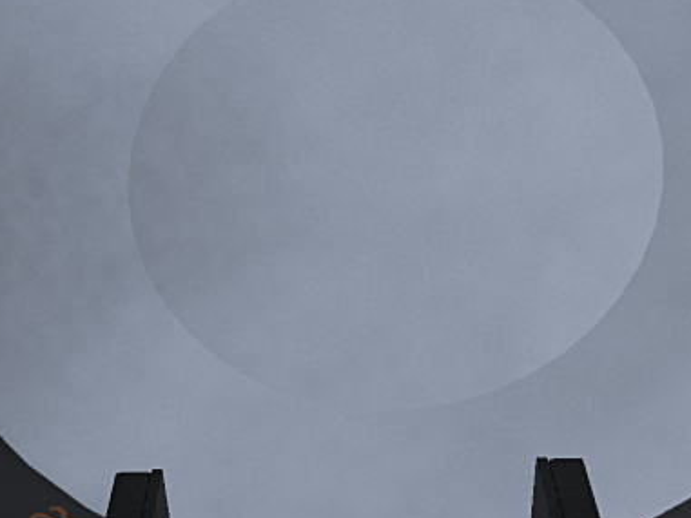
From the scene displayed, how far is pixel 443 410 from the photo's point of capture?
9.95 inches

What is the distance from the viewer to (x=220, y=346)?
0.241 m

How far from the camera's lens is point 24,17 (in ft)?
0.611

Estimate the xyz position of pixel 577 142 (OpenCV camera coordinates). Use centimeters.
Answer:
(4.7, -2.4, 21.5)

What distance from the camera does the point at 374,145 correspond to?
21.4cm

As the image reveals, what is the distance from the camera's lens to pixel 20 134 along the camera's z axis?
20.2cm

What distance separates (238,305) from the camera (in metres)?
0.235

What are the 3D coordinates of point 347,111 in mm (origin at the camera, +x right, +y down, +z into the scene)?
(0, -29, 210)

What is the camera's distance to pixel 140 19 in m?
0.194

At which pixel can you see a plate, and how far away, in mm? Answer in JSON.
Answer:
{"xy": [398, 154], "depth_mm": 216}

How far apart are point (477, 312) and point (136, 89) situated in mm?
89

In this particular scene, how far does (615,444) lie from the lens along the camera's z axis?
24.8cm
